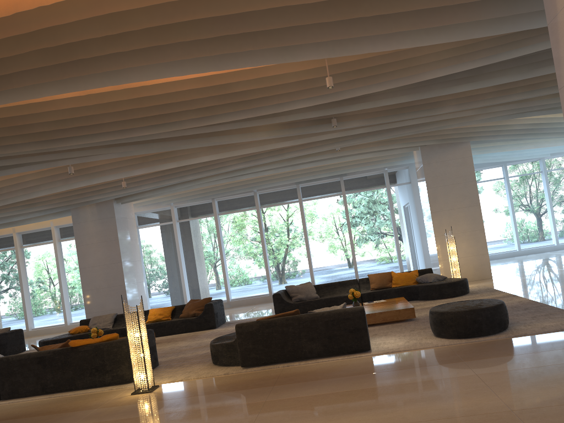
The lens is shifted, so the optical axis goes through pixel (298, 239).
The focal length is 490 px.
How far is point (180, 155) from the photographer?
9879 millimetres

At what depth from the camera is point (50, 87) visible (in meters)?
5.40

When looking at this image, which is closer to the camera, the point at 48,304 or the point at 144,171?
the point at 144,171

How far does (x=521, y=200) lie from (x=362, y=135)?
10934 mm

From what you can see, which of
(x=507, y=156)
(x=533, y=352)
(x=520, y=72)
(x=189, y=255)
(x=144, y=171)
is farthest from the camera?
(x=507, y=156)

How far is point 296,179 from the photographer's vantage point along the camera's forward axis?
48.2 ft

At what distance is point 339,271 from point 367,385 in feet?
35.0

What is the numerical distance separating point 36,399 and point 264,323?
3.16 m

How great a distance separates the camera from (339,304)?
10.4m

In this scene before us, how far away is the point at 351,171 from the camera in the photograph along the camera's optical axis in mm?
14456

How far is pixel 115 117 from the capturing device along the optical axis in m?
7.08

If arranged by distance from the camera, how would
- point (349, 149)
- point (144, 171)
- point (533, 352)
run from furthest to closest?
point (349, 149), point (144, 171), point (533, 352)

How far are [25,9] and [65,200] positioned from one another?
28.6 feet

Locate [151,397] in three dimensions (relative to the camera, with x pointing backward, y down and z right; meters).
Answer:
(-5.54, 1.79, -1.68)

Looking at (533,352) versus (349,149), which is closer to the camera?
(533,352)

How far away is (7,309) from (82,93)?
42.1 ft

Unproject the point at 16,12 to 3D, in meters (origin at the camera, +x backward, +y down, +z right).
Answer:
(-4.44, -2.07, -2.56)

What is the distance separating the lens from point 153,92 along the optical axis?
6758mm

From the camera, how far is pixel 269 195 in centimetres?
1563

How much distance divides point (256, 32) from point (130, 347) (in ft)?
12.8

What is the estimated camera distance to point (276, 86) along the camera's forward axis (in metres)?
7.01

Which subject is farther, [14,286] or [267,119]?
[14,286]

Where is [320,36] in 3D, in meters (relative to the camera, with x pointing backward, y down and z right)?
(-5.27, -2.20, 0.23)
